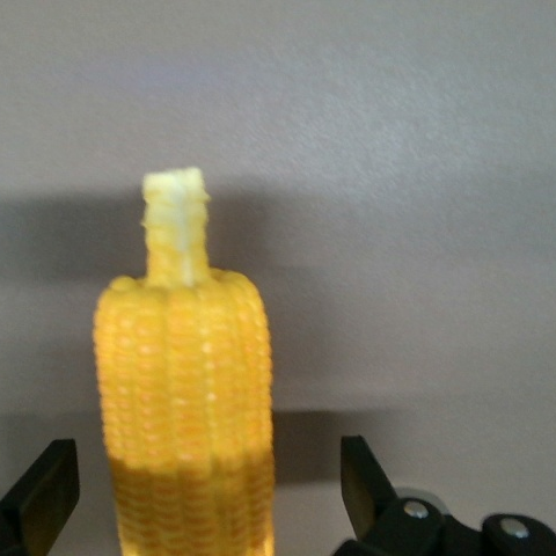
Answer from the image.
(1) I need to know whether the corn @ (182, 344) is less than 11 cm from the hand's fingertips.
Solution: Yes.
